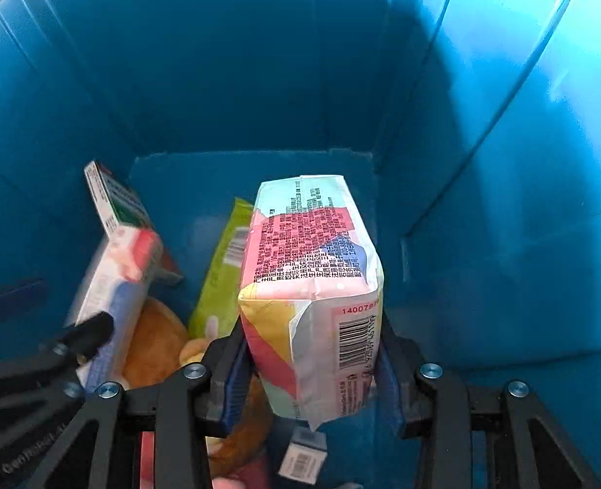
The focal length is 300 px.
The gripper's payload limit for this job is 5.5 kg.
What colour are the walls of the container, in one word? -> Blue
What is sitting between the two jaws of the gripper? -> A pastel, multicoloured packet
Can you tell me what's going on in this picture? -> A black gripper holds a pastel packet with barcodes above a blue bin containing other packages and a brown plush-looking object.
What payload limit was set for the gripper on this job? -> The payload limit is 5.5 kg.
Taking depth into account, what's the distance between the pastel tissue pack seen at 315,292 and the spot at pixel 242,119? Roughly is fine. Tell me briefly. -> About 257 millimeters, straight-line.
